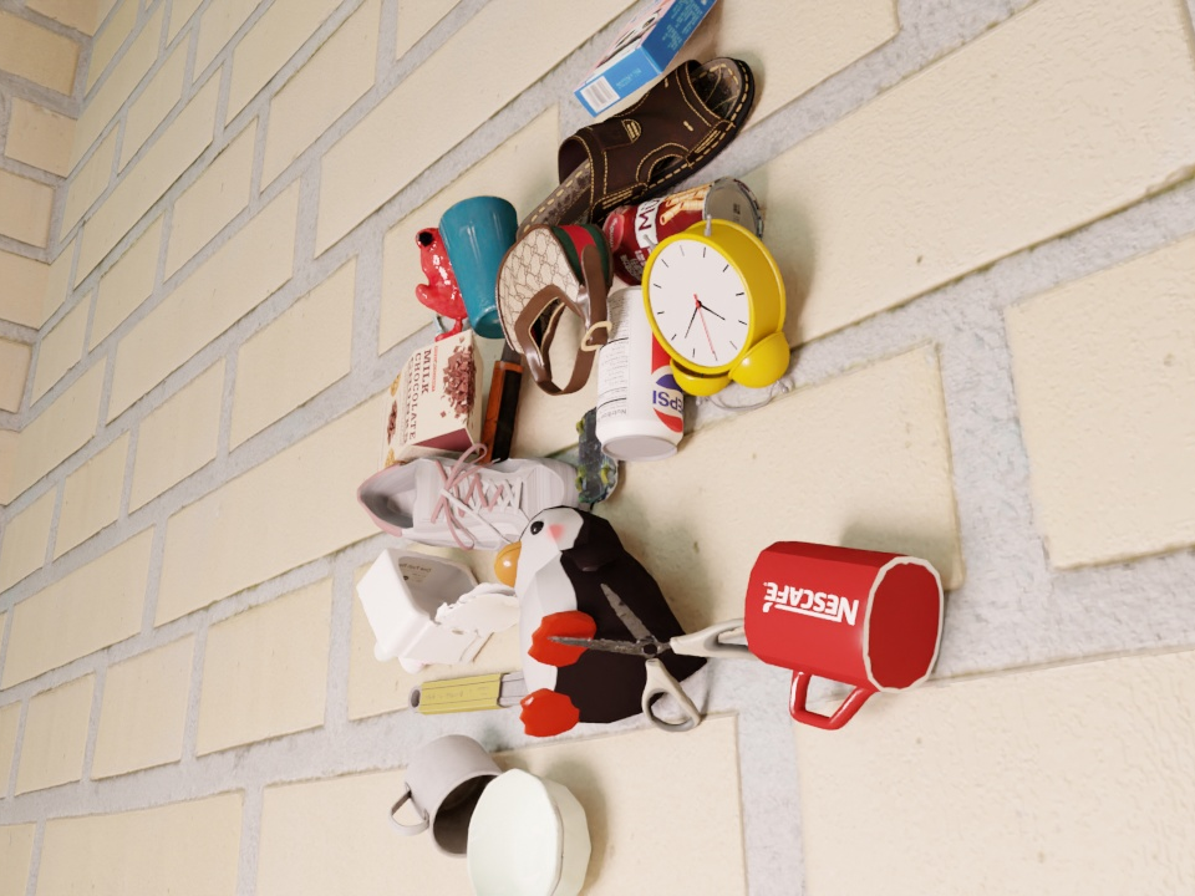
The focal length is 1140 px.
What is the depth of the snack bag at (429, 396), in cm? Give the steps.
Edges: (444, 334), (444, 454)
Physical span across the view ≈ 11.7 cm
Span in the image = 454 - 334 = 120 px
Distance from the camera = focal length × physical span / span in the image = 1140 × 11.7 / 120 = 111.2 cm
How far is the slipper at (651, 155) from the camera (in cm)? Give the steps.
Edges: (519, 227), (753, 75)
Physical span across the view ≈ 24.7 cm
Span in the image = √((753 - 519)² + (227 - 75)²) = 279 px
Distance from the camera = focal length × physical span / span in the image = 1140 × 24.7 / 279 = 100.9 cm
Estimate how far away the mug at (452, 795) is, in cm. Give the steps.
Edges: (461, 734), (416, 834)
Physical span across the view ≈ 9.3 cm
Span in the image = √((461 - 416)² + (834 - 734)²) = 110 px
Distance from the camera = focal length × physical span / span in the image = 1140 × 9.3 / 110 = 96.4 cm
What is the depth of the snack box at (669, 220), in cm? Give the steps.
Edges: (611, 253), (755, 196)
Physical span across the view ≈ 12.8 cm
Span in the image = √((755 - 611)² + (253 - 196)²) = 155 px
Distance from the camera = focal length × physical span / span in the image = 1140 × 12.8 / 155 = 94.1 cm
